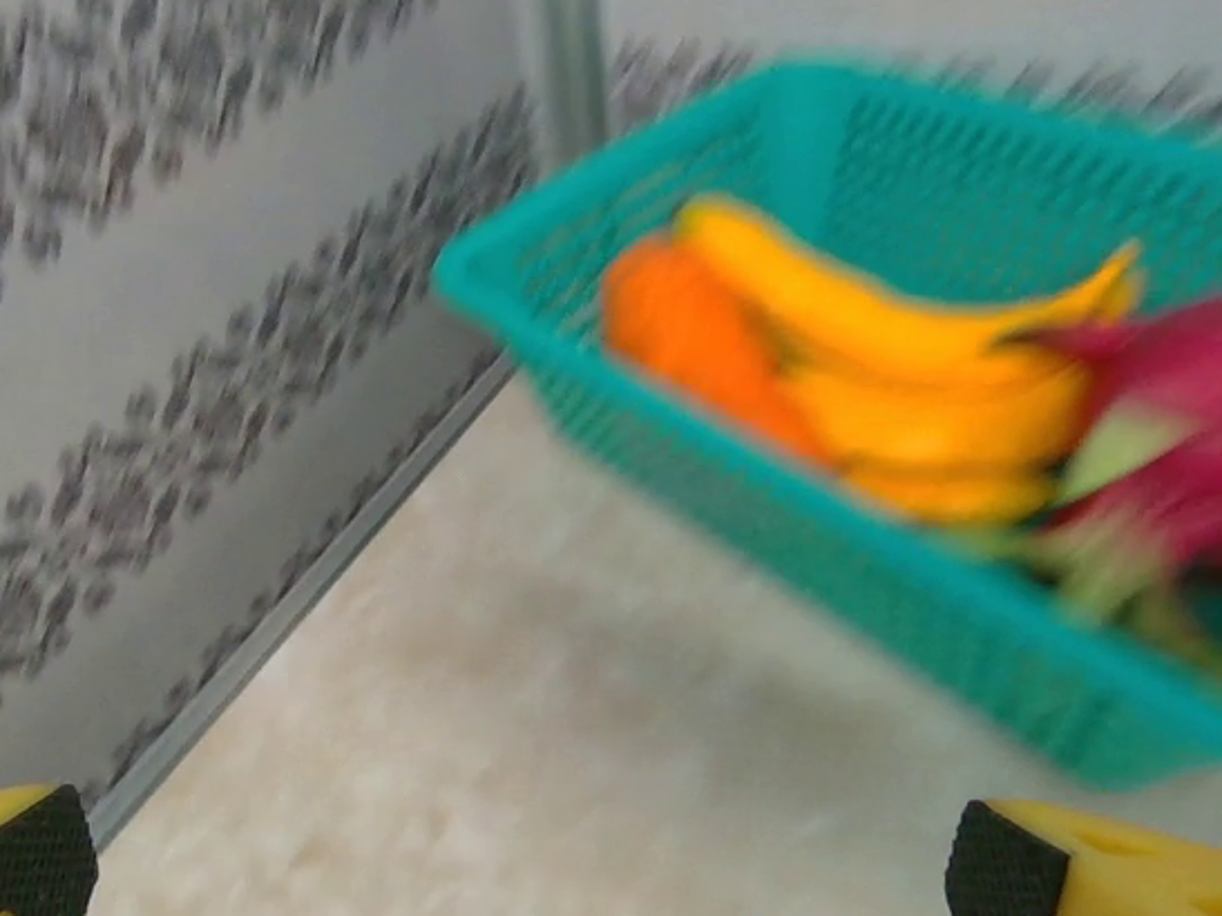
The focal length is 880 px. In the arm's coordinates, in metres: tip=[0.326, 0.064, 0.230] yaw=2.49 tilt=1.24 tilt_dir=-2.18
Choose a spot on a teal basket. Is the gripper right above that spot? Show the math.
Teal basket: at (1066, 644)
Spot straight below the gripper: below the image
Error right in the image ≈ 0.125 m
Error up in the image ≈ 0.089 m
Image right, in the arm's axes = (cos(yaw), sin(yaw)) = (cos(2.49), sin(2.49)) = (-0.795, 0.606)
Image up, in the arm's axes = (-sin(yaw), cos(yaw)) = (-0.606, -0.795)
Move = error right * image right + error up * image up = 0.125 * (-0.795, 0.606) + 0.089 * (-0.606, -0.795) = (-0.153, 0.005) m
Target = tip + move = (0.326, 0.064) + (-0.153, 0.005) = (0.173, 0.069) m
Distance to move = sqrt((-0.153)^2 + 0.005^2) = 0.153 m
Lined up (within 0.02 m)? 0.153 >= 0.02, so no
